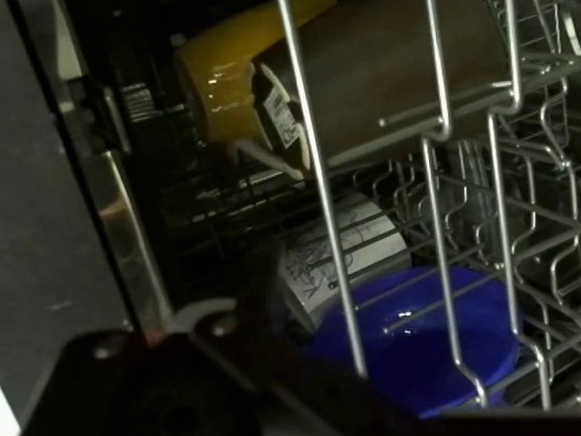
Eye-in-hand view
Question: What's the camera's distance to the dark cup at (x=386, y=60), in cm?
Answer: Around 28.2 cm.

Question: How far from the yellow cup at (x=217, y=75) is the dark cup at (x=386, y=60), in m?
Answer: Around 0.143 m.

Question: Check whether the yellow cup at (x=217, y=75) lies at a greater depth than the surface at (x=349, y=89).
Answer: Yes.

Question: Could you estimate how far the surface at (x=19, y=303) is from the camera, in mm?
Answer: Around 179 mm.

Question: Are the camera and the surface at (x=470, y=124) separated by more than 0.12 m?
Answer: Yes.

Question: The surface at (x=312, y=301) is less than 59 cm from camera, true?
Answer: Yes.

